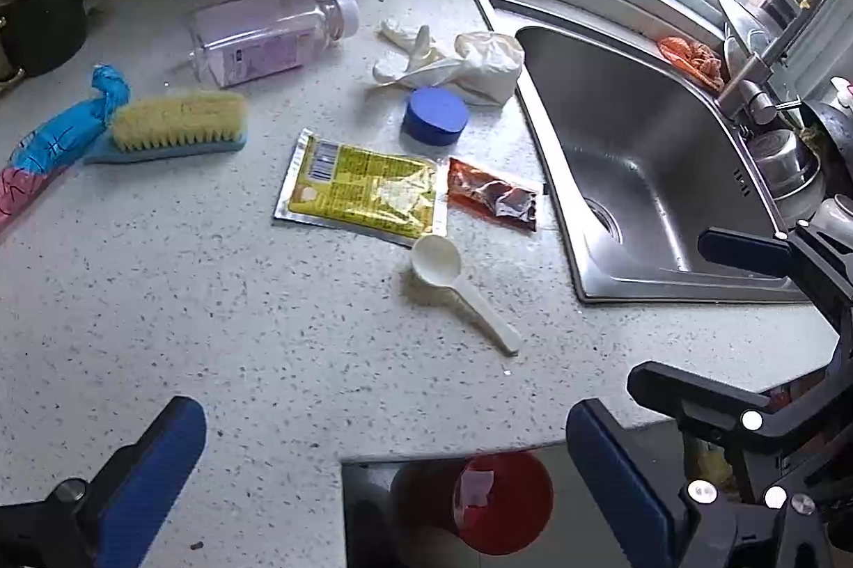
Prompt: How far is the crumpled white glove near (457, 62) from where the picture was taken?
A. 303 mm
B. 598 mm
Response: A

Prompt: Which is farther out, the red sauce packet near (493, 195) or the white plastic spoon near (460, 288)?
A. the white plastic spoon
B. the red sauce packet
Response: B

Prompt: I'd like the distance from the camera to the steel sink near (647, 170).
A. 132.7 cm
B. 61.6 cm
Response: B

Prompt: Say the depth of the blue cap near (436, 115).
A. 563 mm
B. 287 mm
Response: B

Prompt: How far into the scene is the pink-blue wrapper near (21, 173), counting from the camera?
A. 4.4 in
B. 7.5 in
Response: B

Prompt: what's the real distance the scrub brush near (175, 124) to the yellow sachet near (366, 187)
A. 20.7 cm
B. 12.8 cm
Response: B

